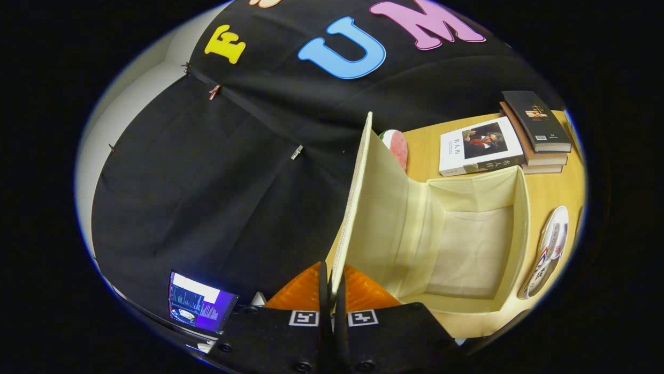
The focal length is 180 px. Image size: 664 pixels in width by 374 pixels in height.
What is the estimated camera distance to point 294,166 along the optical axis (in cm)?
106.5

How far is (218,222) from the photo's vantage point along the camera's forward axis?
0.778 meters

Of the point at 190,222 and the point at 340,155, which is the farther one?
the point at 340,155

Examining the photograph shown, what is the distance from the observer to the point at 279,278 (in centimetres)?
90.4

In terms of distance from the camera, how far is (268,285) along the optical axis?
86.0 centimetres

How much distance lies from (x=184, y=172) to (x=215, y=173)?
7.64 inches

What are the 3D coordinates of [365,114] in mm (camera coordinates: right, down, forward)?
(164, -411, 787)

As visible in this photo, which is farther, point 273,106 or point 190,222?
point 273,106

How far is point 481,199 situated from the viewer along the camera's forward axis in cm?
28.7

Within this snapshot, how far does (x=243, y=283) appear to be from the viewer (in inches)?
30.79

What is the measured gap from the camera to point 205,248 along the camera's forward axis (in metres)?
0.706

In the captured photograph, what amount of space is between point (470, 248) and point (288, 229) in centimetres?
92.1

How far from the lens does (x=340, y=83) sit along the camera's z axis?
0.671 meters

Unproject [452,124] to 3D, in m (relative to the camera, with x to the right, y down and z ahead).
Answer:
(0.488, -0.299, 0.545)

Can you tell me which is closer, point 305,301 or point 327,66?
point 305,301

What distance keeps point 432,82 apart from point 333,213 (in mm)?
1034

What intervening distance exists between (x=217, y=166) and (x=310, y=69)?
0.733 meters

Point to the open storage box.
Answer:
(520, 233)
